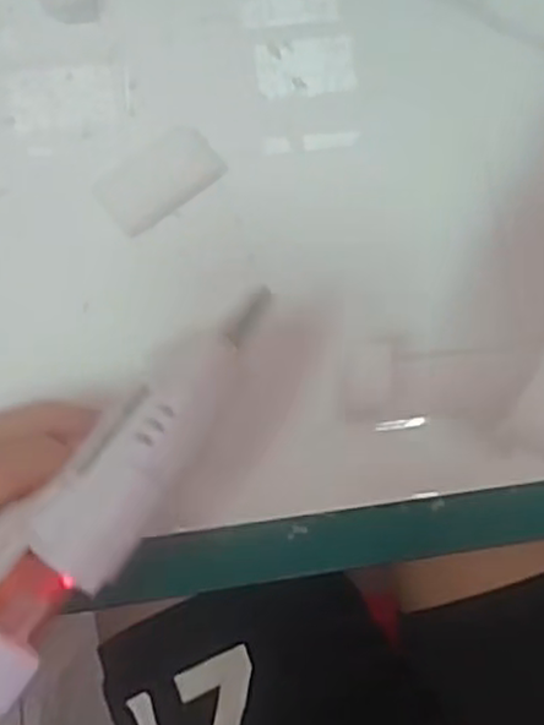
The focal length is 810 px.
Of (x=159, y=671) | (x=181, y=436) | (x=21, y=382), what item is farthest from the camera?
(x=159, y=671)

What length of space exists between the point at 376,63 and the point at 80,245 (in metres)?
0.17

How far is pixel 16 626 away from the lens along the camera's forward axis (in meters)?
0.25

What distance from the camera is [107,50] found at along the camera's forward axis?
0.40m

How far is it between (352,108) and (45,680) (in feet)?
3.09

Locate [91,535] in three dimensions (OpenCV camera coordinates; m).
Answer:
(-0.049, 0.047, 0.235)

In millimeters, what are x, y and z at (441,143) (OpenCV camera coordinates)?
(81, -105, 373)

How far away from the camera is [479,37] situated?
1.252ft

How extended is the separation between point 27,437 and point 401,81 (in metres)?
0.24

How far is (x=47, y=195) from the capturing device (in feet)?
1.26

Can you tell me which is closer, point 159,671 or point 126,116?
point 126,116

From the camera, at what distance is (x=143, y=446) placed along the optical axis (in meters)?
0.24

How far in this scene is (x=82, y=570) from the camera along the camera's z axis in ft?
0.77

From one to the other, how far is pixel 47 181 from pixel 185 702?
0.30m

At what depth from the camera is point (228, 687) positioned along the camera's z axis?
49.4 centimetres

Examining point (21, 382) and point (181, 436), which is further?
point (21, 382)

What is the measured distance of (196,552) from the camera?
35.2cm

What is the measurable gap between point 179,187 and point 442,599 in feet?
1.00

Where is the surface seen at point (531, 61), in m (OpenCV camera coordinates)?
(0.126, -0.147, 0.373)

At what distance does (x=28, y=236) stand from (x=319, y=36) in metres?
0.17

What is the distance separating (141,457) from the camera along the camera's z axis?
240 mm

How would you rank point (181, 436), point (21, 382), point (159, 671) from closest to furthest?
1. point (181, 436)
2. point (21, 382)
3. point (159, 671)
